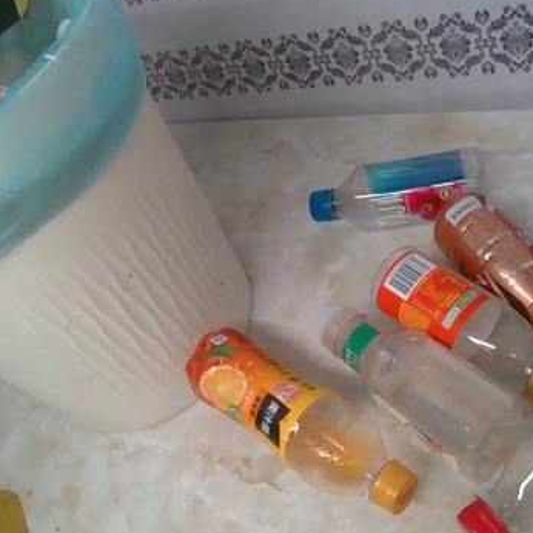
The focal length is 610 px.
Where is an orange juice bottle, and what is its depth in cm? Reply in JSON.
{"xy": [302, 415], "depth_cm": 41.9}
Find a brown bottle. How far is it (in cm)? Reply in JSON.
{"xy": [510, 262], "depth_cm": 44.5}
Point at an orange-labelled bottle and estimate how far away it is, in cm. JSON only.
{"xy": [449, 308], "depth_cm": 43.3}
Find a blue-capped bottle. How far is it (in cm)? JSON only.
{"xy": [395, 191], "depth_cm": 53.7}
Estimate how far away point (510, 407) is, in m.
0.390
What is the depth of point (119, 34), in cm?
36.2
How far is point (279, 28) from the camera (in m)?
0.663
